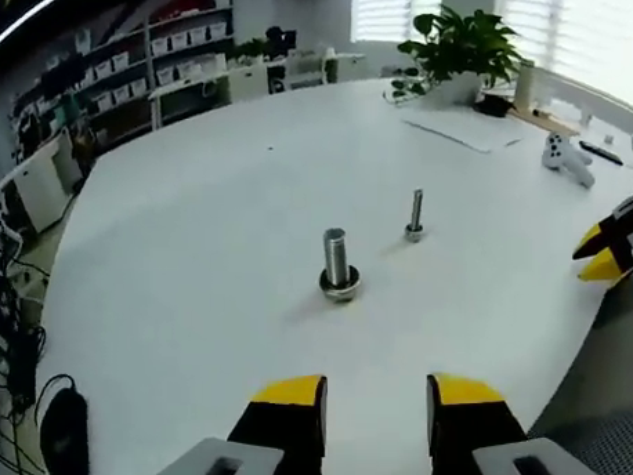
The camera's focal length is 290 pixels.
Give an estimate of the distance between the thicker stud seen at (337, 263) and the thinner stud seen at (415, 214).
The distance is about 11.9 cm.
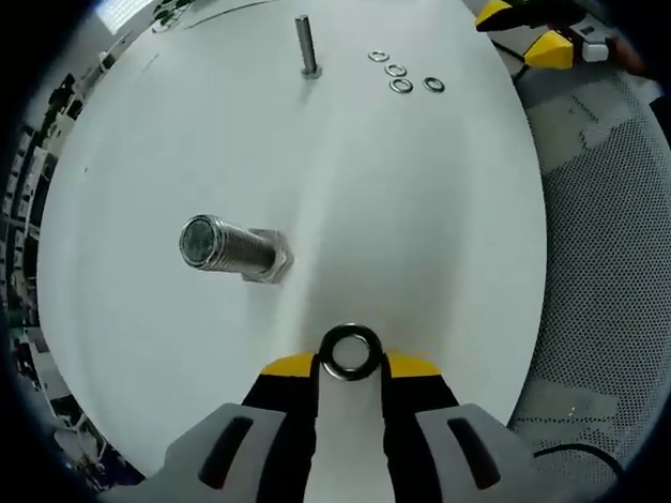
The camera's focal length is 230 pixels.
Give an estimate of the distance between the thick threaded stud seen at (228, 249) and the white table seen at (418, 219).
The distance is about 10.6 cm.
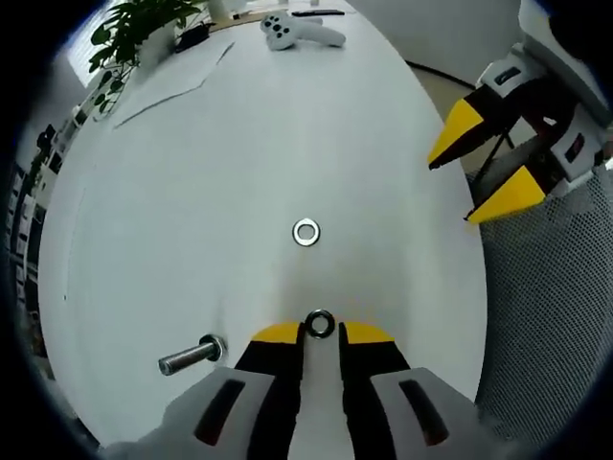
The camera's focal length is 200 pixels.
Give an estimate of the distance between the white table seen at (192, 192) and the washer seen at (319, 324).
The distance is about 15.5 cm.
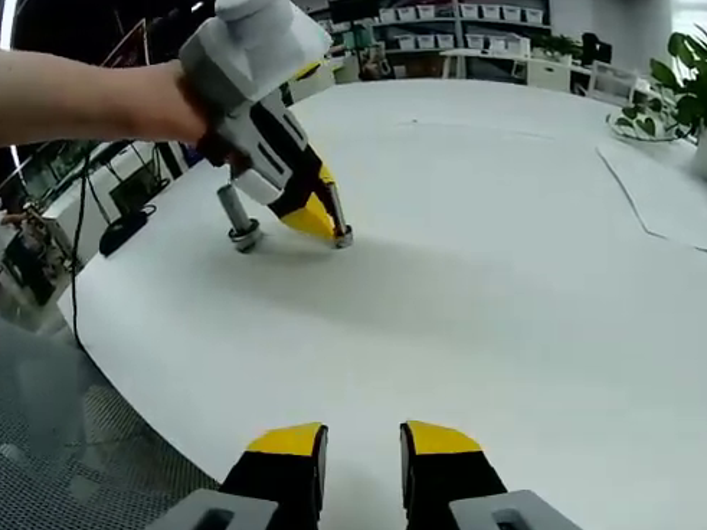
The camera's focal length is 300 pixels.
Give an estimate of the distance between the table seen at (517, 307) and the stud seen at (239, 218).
The distance is about 26.6 cm.
